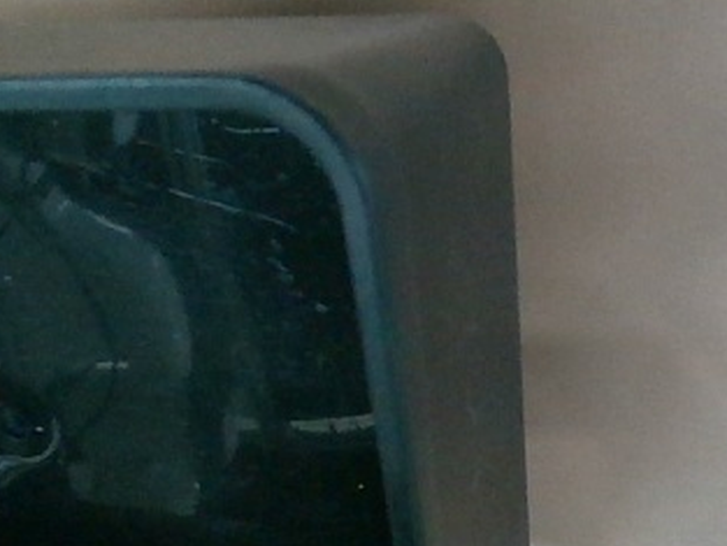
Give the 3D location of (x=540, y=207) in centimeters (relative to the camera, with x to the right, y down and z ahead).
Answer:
(4.7, -1.7, 23.5)

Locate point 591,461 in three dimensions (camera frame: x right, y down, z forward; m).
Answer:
(0.067, 0.056, 0.259)

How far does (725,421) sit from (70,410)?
0.20 m

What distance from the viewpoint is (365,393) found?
247mm

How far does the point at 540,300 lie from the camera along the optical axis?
245 mm

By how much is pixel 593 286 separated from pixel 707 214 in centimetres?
3.7

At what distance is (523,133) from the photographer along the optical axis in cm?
22.9

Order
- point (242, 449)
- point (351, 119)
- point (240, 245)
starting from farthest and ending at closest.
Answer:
1. point (242, 449)
2. point (240, 245)
3. point (351, 119)

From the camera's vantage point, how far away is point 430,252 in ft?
0.43

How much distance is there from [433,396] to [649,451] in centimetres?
14.5

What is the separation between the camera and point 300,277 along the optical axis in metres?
0.24

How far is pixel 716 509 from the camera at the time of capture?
0.817 feet

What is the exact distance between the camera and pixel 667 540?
0.26m

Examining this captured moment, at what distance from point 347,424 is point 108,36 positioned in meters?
0.12

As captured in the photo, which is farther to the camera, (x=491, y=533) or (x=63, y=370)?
(x=63, y=370)

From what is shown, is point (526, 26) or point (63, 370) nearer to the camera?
point (526, 26)

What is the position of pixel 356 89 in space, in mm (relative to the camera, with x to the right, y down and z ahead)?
(-1, -23, 116)

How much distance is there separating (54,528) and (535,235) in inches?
7.81

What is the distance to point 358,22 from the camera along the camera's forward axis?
18.5 cm

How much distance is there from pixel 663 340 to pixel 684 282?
18mm

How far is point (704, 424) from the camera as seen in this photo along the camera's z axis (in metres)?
0.24

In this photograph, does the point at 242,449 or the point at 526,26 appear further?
the point at 242,449

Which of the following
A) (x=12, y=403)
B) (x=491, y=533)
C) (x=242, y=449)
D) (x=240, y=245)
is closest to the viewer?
(x=491, y=533)
